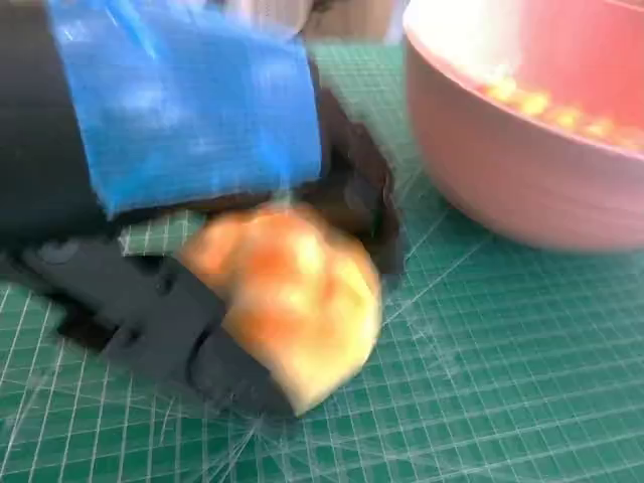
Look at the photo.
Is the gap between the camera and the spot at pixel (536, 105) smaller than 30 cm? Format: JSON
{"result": true}
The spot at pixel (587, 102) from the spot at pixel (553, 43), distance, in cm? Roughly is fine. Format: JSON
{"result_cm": 5}
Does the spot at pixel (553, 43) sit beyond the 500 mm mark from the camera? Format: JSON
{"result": false}
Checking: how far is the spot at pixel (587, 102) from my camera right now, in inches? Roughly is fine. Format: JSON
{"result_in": 11}
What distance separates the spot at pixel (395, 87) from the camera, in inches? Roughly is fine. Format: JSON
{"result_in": 13}
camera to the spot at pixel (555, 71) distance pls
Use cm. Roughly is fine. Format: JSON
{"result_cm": 28}
